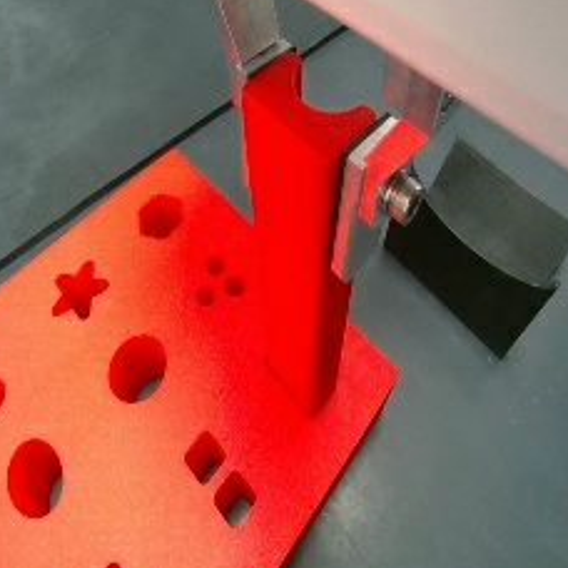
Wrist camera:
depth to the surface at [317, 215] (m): 0.126
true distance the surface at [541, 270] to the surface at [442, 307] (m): 0.092
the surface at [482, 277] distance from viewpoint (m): 0.287
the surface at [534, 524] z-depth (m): 0.256
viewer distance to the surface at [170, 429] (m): 0.227
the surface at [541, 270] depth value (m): 0.334
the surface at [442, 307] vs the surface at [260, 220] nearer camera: surface at [260, 220]
